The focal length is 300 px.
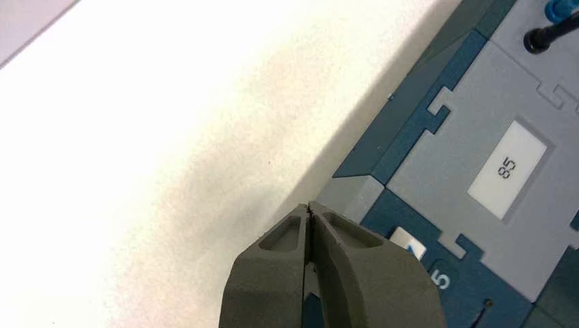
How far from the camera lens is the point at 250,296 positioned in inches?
2.76

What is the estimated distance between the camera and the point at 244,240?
209 mm

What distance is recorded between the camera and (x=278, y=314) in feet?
0.23

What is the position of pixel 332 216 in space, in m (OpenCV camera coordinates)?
(0.017, 0.020, 0.117)

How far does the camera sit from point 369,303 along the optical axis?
0.07 meters

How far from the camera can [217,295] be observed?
0.20 metres

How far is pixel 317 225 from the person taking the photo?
4.60 inches

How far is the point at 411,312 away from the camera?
69 mm

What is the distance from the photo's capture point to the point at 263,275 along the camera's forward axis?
0.07m

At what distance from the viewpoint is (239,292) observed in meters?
0.07

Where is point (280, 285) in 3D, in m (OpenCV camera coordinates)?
(-0.002, 0.029, 0.072)
